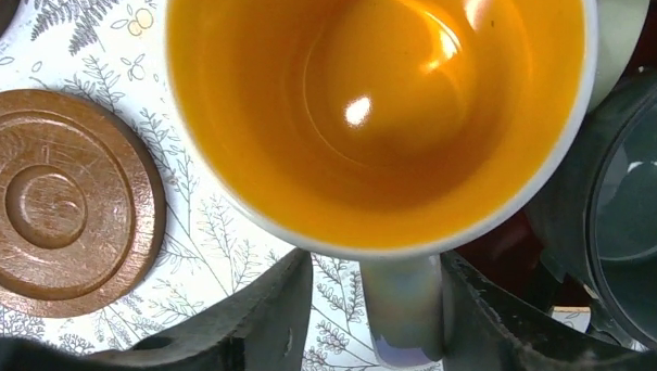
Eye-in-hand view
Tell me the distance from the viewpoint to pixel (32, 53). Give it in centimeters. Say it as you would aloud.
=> Twenty-three centimetres
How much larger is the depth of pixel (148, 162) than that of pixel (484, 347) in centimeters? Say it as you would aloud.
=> Fifteen centimetres
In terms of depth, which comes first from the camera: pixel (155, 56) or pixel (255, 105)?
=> Pixel (255, 105)
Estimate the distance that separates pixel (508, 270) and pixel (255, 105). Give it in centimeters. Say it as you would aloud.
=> Fourteen centimetres
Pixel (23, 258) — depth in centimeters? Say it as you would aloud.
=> Twenty-four centimetres
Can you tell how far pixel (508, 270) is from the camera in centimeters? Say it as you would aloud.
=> Twenty centimetres
